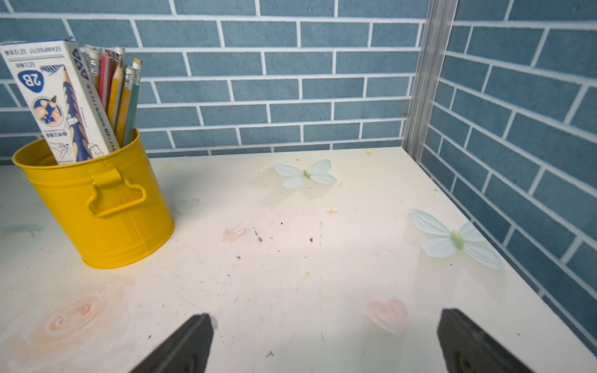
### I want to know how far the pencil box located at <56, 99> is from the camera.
23.2 cm

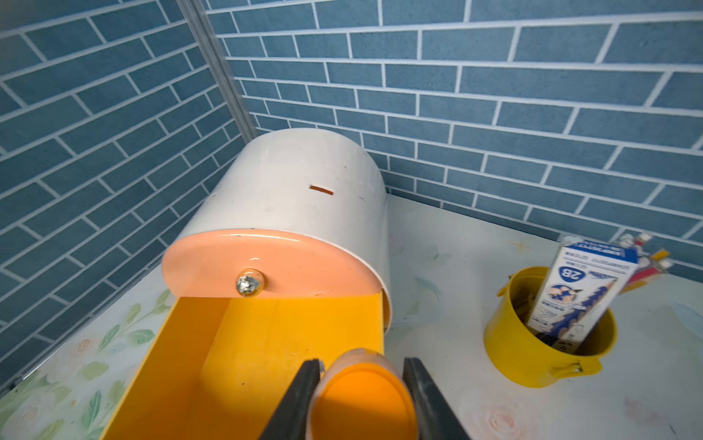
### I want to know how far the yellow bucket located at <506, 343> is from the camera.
28.6 cm

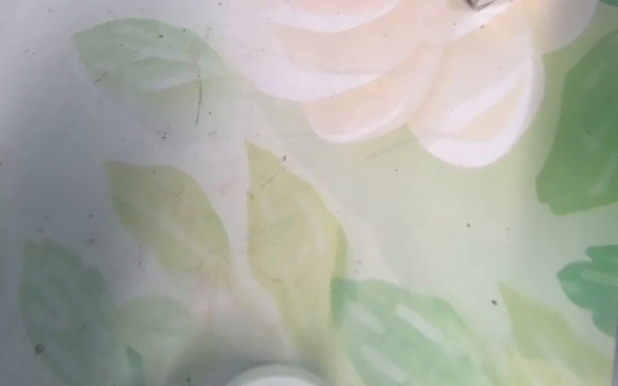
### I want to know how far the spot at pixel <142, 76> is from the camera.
14.6 cm

